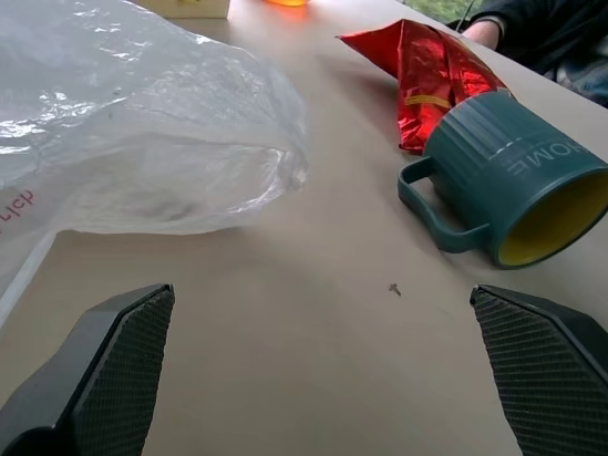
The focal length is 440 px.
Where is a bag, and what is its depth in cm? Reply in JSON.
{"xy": [438, 72], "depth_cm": 32.4}
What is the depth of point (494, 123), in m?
0.234
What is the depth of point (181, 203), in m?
0.179
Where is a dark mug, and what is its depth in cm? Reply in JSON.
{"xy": [526, 190], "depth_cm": 20.5}
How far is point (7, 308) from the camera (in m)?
0.138
